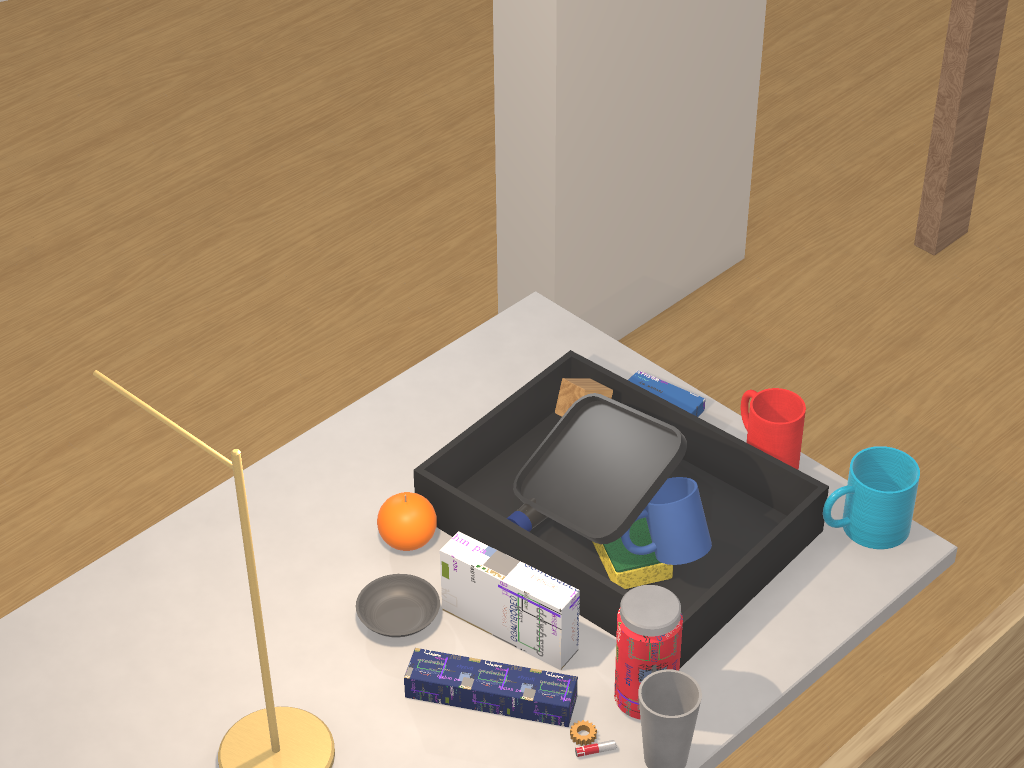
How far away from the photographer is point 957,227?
4.281 m

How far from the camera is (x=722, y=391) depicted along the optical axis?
3.924 meters

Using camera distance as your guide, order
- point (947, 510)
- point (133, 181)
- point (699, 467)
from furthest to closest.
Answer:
point (133, 181)
point (947, 510)
point (699, 467)

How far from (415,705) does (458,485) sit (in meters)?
0.354

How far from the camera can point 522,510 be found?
2325 millimetres

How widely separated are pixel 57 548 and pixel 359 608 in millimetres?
1513

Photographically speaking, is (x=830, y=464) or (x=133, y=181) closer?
(x=830, y=464)

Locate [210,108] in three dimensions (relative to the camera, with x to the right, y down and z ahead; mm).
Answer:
(-742, -678, 4759)

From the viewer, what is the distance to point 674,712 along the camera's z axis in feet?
6.827

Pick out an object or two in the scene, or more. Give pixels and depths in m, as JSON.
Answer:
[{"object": "battery", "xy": [595, 748], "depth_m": 2.095}, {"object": "mug", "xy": [877, 498], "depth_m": 2.284}]

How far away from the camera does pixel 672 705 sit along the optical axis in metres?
2.076

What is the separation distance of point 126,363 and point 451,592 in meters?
1.940

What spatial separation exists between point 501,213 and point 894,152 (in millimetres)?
1233

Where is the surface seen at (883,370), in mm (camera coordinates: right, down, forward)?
(763, -28, 3970)

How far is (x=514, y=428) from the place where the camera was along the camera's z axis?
246.8 centimetres

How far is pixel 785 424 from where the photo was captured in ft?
7.743

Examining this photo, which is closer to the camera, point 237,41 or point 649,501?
point 649,501

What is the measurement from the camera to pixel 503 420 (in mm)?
2438
